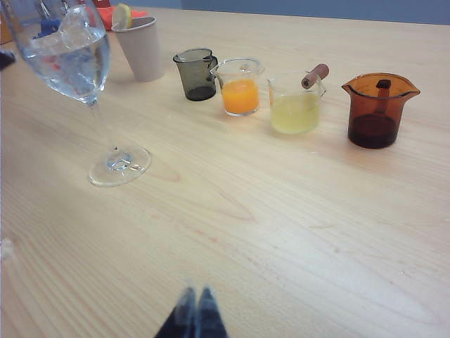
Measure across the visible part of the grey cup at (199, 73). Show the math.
Actual size ≈ 8.4 cm
Edge pixels: (191, 49), (208, 99)
Apparent size = sqrt((208 - 191)^2 + (99 - 49)^2) = 53 px
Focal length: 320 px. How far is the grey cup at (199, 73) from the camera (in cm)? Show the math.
Distance = focal length * actual size / apparent size = 320 * 8.4 / 53 = 50.7 cm
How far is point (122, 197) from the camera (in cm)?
33.8
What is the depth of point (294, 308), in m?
0.22
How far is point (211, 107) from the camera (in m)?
0.47
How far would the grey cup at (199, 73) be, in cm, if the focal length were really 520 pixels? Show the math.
Distance = focal length * actual size / apparent size = 520 * 8.4 / 53 = 82.4 cm
